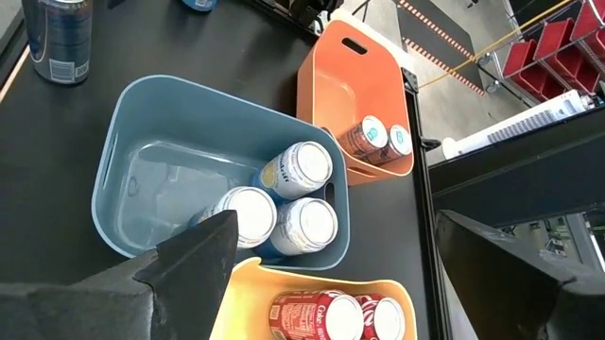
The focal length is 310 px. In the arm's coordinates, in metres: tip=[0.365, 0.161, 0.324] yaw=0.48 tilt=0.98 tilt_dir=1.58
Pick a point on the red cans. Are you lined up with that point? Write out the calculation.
Red cans: at (341, 316)
Where the gripper would land if lowered straight down: (160, 293)
Error right in the image ≈ 0.170 m
Error up in the image ≈ -0.023 m
Image right, in the arm's axes = (cos(yaw), sin(yaw)) = (cos(0.48), sin(0.48)) = (0.887, 0.462)
Image up, in the arm's axes = (-sin(yaw), cos(yaw)) = (-0.462, 0.887)
Move = error right × image right + error up × image up = 0.170 × (0.887, 0.462) + (-0.023) × (-0.462, 0.887) = (0.161, 0.058) m
Goal = tip + move = (0.365, 0.161) + (0.161, 0.058) = (0.526, 0.219) m
Length of the move = √(0.161² + 0.058²) = 0.171 m
Lined up (within 0.02 m)? 0.171 ≥ 0.02, so no
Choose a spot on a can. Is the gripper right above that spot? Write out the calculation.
Can: at (58, 34)
Where the gripper would land if lowered straight down: (160, 293)
Error right in the image ≈ -0.159 m
Error up in the image ≈ 0.220 m
Image right, in the arm's axes = (cos(yaw), sin(yaw)) = (cos(0.48), sin(0.48)) = (0.887, 0.462)
Image up, in the arm's axes = (-sin(yaw), cos(yaw)) = (-0.462, 0.887)
Move = error right × image right + error up × image up = -0.159 × (0.887, 0.462) + 0.220 × (-0.462, 0.887) = (-0.243, 0.122) m
Goal = tip + move = (0.365, 0.161) + (-0.243, 0.122) = (0.122, 0.283) m
Length of the move = √((-0.243)² + 0.122²) = 0.272 m
Lined up (within 0.02 m)? 0.272 ≥ 0.02, so no
